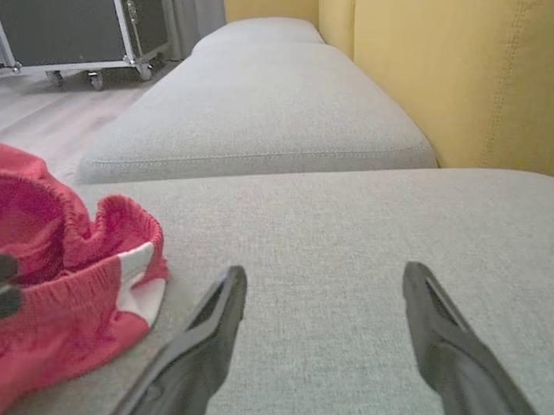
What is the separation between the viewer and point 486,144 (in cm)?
52.6

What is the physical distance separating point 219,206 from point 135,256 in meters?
0.133

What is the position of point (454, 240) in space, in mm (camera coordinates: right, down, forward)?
(128, 24, 267)

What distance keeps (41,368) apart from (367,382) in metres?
0.142

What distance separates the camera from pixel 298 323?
201 millimetres

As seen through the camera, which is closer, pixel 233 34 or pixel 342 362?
pixel 342 362

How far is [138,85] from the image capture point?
261.8cm

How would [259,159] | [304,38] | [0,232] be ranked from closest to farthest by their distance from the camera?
[0,232] → [259,159] → [304,38]

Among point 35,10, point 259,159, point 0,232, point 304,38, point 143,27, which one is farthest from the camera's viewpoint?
point 143,27

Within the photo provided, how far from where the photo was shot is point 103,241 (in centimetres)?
22.1

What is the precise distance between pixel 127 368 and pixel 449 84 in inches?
23.21

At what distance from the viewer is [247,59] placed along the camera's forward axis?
1058 millimetres

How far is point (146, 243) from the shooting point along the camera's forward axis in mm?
210

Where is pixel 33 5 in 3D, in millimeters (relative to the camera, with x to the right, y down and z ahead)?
(-1320, -1098, 2310)

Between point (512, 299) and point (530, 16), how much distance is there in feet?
1.299

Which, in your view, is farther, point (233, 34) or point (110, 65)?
point (110, 65)

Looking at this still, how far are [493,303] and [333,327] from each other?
0.316ft

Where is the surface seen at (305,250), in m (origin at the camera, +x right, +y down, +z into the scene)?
(0.019, 0.030, 0.260)

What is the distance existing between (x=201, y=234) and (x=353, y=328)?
13.6 centimetres

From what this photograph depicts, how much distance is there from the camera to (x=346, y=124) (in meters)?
0.604

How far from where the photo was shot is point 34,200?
0.212m

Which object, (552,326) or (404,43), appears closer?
(552,326)

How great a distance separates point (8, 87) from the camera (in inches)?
109.51
